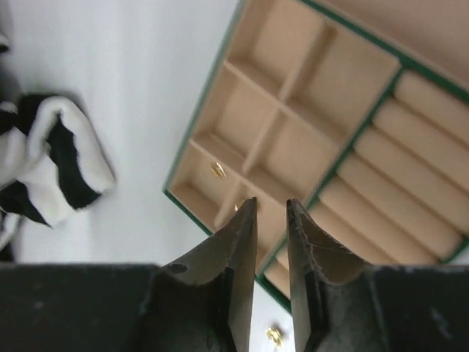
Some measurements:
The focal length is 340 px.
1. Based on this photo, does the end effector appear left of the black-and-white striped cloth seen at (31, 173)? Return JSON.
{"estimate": false}
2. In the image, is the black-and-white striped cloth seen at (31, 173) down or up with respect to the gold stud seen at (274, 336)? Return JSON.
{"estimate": "up"}
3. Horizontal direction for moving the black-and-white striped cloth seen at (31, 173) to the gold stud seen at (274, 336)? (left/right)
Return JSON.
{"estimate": "right"}
